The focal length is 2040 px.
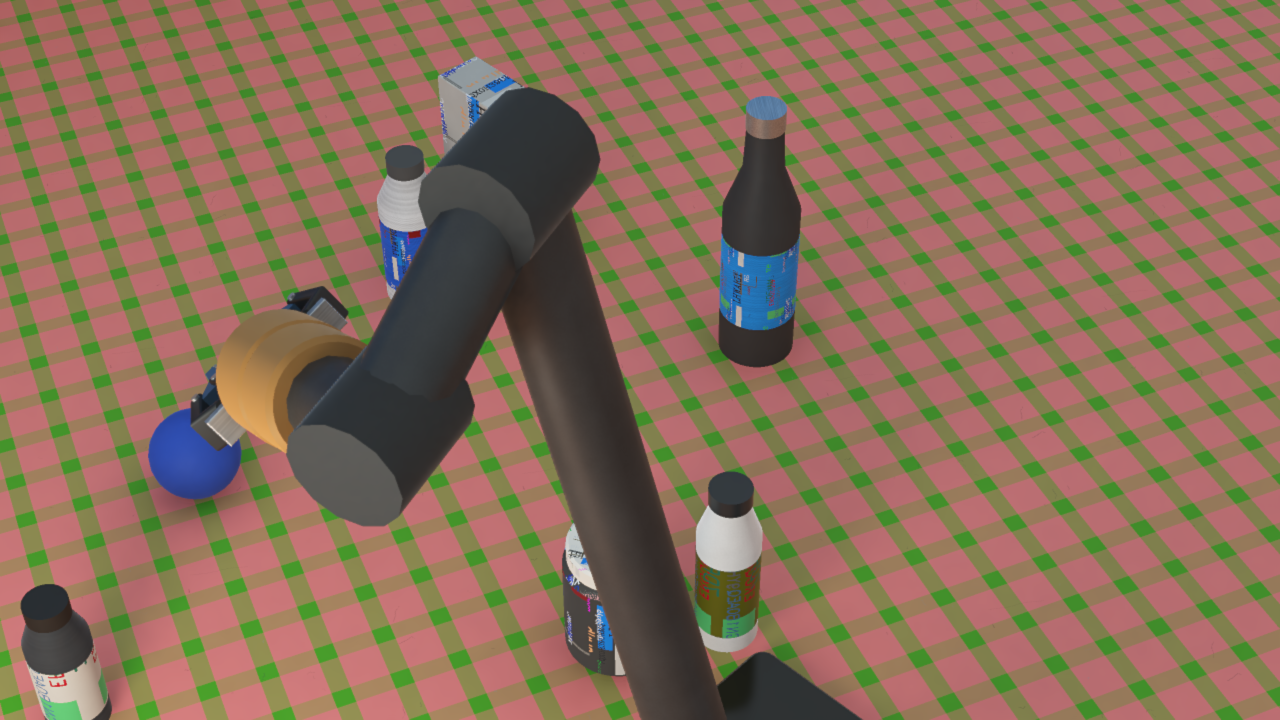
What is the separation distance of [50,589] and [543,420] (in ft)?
1.520

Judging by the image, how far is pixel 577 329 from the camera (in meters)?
0.964

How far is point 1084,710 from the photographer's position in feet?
4.518

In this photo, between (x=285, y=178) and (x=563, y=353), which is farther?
(x=285, y=178)

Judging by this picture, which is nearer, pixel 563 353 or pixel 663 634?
pixel 563 353

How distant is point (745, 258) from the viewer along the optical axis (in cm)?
155.1

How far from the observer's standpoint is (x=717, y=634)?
140.3cm

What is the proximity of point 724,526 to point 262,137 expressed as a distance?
0.718m

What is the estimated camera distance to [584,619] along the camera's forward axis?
1362 millimetres

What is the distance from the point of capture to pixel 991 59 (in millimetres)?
1936

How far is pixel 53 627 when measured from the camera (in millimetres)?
1296

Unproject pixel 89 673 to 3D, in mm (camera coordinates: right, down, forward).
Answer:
(-359, 204, 1333)

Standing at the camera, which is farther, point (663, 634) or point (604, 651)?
point (604, 651)

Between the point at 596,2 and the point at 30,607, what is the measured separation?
941 mm

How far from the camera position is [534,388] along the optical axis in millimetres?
990

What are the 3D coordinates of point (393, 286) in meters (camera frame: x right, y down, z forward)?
(-0.201, -0.060, 1.671)

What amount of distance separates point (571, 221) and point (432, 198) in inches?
2.67
